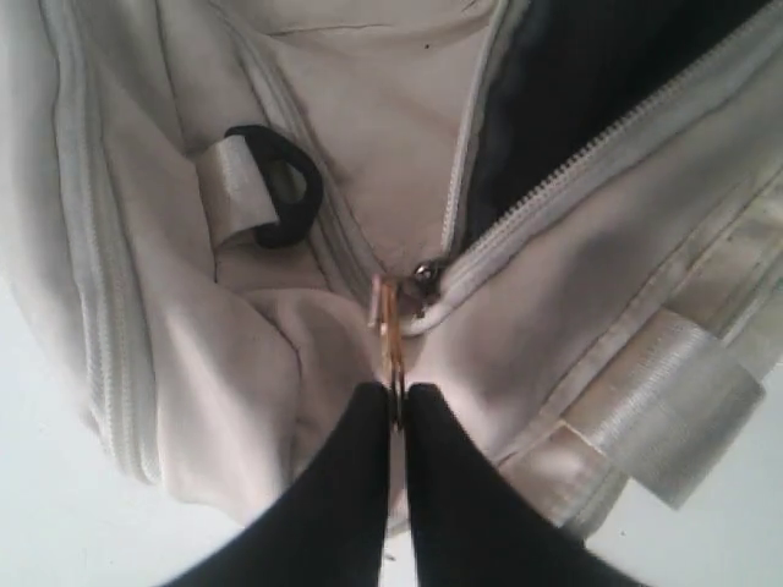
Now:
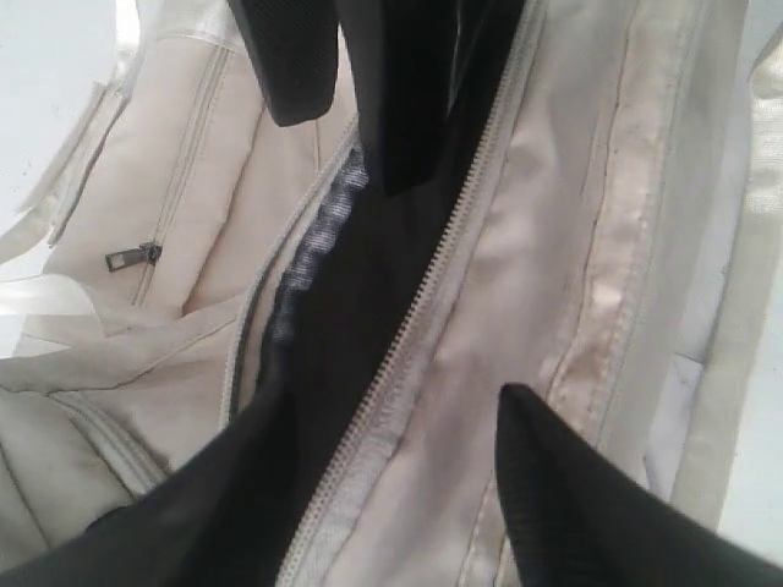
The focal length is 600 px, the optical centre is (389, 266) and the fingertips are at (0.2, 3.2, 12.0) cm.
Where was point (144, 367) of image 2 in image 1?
[284, 28]
